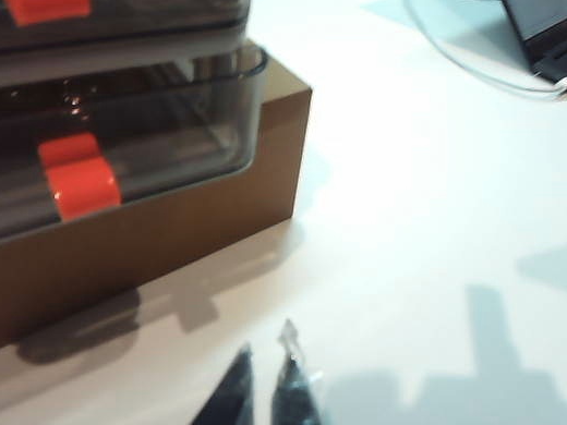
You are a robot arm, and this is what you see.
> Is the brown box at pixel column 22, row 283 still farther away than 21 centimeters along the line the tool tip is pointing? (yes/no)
no
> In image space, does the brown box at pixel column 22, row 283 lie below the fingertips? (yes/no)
no
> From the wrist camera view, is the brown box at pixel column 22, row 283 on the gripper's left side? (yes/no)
yes
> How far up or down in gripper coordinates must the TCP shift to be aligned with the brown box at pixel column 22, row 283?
down by 6.4 centimeters
